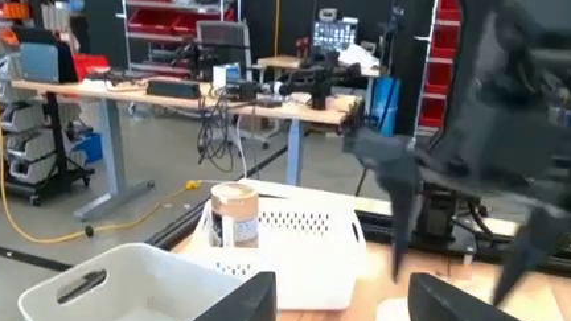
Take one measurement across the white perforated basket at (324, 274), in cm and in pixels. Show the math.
True size: about 19.0 cm
Opposite edges: (190, 243), (362, 264)
Size in pixels = sqrt((362 - 190)^2 + (264 - 243)^2) = 173 px
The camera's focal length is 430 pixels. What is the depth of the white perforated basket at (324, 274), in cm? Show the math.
Depth = focal length * true size / size in pixels = 430 * 19.0 / 173 = 47.2 cm
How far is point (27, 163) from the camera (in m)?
2.633
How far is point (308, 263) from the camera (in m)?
0.470
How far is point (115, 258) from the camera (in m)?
0.451
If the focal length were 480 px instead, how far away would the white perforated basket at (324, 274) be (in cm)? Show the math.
Depth = focal length * true size / size in pixels = 480 * 19.0 / 173 = 52.7 cm
